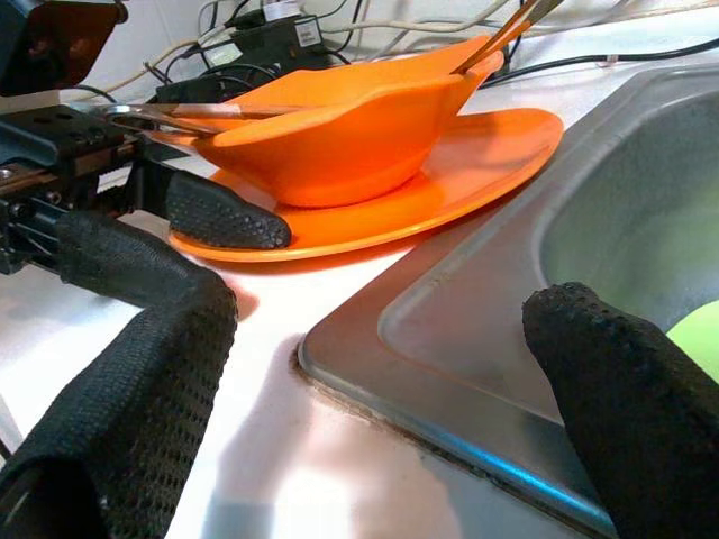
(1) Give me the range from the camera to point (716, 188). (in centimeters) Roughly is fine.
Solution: 31 cm
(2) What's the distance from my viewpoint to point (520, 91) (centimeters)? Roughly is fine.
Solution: 43 cm
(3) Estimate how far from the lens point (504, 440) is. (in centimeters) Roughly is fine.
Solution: 10 cm
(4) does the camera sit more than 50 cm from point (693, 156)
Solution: no
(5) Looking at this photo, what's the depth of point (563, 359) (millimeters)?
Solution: 85 mm
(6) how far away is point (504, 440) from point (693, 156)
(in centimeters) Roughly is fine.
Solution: 31 cm
